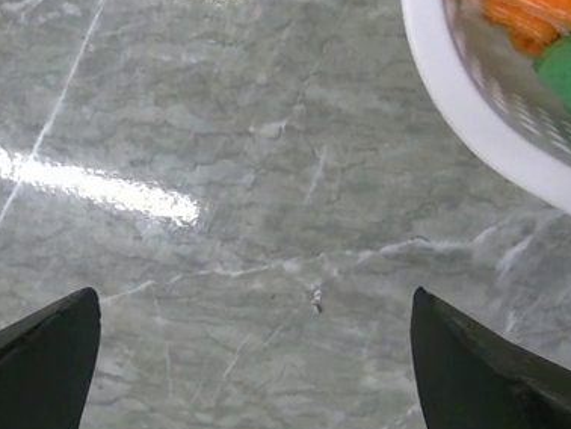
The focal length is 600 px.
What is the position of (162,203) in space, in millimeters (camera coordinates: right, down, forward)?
(-60, -5, 288)

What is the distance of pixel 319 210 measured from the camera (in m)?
0.277

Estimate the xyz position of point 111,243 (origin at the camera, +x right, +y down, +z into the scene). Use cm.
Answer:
(-8.8, 1.5, 29.8)

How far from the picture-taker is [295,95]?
0.264 m

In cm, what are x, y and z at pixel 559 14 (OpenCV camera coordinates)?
(8.6, -6.3, 18.8)

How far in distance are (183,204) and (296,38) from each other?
9.4 centimetres

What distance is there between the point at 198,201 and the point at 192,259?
0.030 m

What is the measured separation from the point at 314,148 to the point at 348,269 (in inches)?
2.35

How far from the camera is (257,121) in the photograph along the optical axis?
0.270m

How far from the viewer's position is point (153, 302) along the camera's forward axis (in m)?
0.303

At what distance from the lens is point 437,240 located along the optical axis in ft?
0.894

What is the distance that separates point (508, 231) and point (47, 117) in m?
0.222

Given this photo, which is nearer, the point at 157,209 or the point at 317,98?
the point at 317,98

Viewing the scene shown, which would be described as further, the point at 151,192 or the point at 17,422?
the point at 151,192

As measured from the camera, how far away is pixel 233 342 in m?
0.303

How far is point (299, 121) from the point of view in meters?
0.267

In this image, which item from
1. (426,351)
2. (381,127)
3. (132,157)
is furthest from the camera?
(132,157)

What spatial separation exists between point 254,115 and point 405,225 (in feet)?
0.279

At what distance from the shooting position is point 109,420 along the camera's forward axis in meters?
0.328

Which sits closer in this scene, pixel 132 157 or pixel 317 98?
pixel 317 98

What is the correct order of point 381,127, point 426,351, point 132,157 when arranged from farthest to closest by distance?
1. point 132,157
2. point 381,127
3. point 426,351

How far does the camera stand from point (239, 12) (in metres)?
0.258

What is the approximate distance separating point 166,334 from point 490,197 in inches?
6.82
